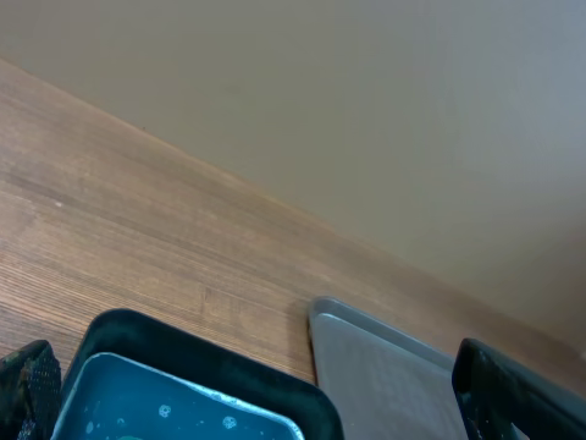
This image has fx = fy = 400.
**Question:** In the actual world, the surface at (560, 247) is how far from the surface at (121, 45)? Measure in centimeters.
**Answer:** Around 82.4 cm.

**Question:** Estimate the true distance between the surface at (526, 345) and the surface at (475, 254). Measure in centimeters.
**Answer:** Around 20.3 cm.

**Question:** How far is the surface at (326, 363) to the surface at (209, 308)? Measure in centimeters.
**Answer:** Around 12.9 cm.

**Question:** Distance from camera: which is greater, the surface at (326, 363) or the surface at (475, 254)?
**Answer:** The surface at (475, 254).

